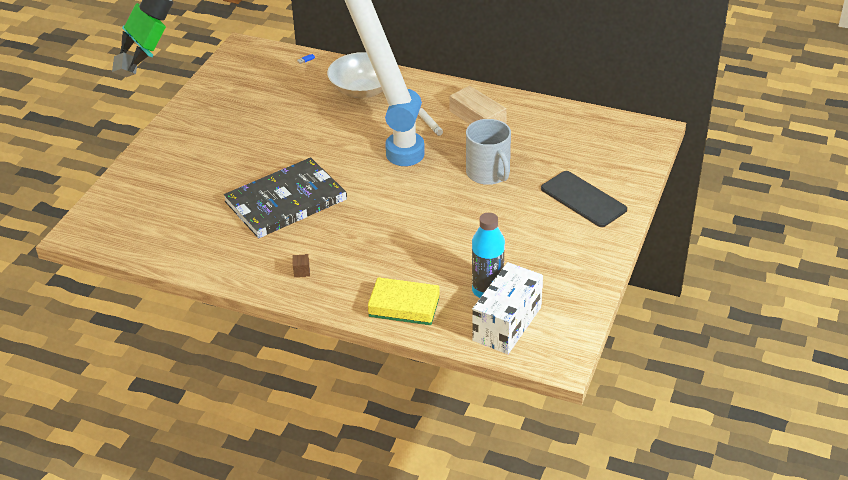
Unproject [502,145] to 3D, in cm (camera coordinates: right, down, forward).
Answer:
(14.2, -17.1, 225.0)

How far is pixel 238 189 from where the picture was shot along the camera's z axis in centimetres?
227.8

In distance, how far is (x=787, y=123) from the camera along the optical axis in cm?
367.2

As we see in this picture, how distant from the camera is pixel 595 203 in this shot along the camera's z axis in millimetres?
2242

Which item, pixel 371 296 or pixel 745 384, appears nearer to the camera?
pixel 371 296

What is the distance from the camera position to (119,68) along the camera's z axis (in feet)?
7.705

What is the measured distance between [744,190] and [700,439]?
0.916m

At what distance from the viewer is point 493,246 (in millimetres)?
2000

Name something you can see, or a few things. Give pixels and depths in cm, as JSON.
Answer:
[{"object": "box", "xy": [507, 308], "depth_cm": 195.1}, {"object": "bowl", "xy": [354, 76], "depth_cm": 256.3}]

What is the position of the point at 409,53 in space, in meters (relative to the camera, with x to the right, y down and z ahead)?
(-0.035, -0.444, 2.956)

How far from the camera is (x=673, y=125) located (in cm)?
242.6

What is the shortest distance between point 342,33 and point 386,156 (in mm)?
728

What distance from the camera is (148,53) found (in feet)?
7.583

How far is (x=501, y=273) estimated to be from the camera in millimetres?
2011

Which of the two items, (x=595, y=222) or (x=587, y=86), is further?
(x=587, y=86)

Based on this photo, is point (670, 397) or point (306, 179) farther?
point (670, 397)

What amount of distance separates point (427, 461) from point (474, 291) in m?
0.798

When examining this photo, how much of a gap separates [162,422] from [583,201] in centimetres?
118.9
